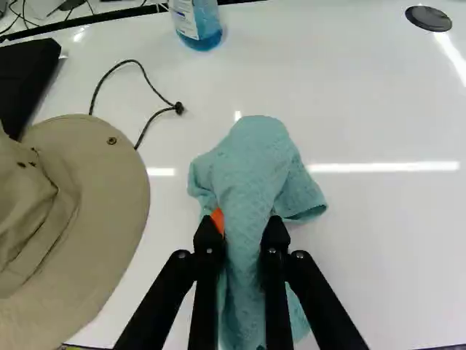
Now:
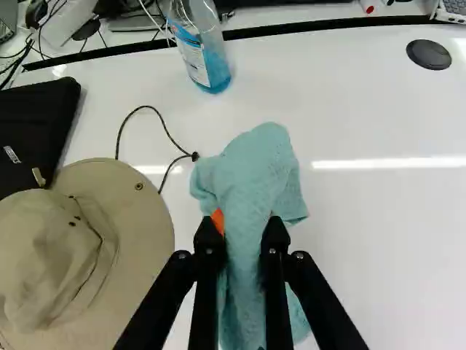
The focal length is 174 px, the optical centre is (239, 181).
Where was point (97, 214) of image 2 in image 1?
[59, 166]
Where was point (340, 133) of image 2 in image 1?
[343, 85]
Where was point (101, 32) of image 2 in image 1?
[90, 2]
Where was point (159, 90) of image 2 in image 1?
[144, 49]
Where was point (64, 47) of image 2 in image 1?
[50, 17]
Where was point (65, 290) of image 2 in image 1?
[0, 240]
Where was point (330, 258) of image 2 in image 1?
[338, 214]
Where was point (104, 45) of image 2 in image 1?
[91, 12]
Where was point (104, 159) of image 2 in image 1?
[76, 115]
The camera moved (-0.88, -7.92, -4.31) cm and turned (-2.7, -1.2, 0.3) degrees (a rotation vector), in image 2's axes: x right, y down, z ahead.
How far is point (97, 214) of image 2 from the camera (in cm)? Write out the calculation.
Match in image 1: (59, 166)
Lens distortion: small
With the camera's turn undone = (59, 166) rotated by (2.7, 1.2, -0.3) degrees = (65, 159)
Parallax in y = 159 - 214 = -55 px
Pixels from centre = 159 - 181 = -22 px
Depth = (focal length · move down - pixels from centre · move ahead) / parallax = (174 · (-7.92) - (-22) · (-4.31)) / (-55) = (-1378.08 - 94.82) / (-55) = -1472.9 / (-55) = 26.8 cm
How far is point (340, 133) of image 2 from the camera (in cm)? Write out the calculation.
Match in image 1: (343, 85)
Lens distortion: small
With the camera's turn undone = (343, 85) rotated by (2.7, 1.2, -0.3) degrees = (350, 72)
Parallax in y = 72 - 133 = -61 px
Pixels from centre = 72 - 181 = -109 px
Depth = (focal length · move down - pixels from centre · move ahead) / parallax = (174 · (-7.92) - (-109) · (-4.31)) / (-61) = (-1378.08 - 469.79) / (-61) = -1847.87 / (-61) = 30.3 cm
